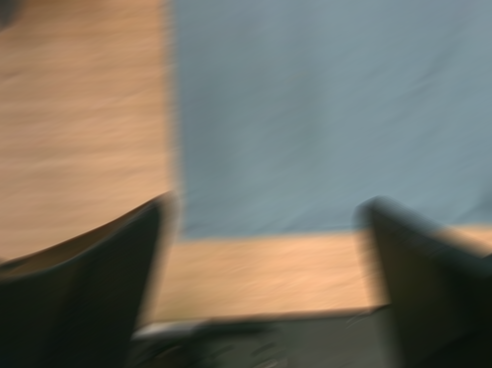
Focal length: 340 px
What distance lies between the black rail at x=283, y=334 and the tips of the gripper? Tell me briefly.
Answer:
approx 23.7 cm
